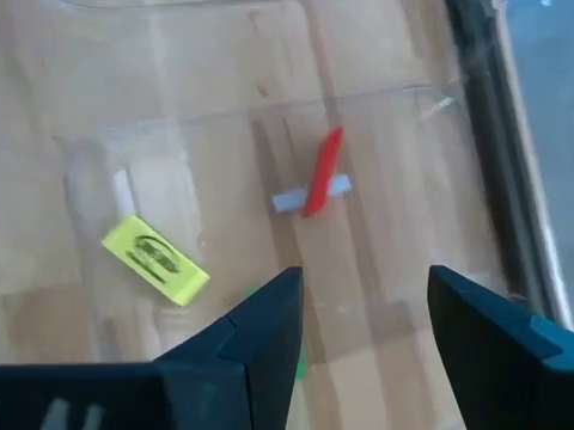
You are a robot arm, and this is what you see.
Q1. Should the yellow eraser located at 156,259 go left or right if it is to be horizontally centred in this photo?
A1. right

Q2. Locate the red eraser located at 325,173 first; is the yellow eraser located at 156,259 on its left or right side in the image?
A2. left

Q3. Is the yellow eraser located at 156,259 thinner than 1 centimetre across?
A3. no

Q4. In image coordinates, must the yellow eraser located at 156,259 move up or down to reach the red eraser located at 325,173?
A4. up

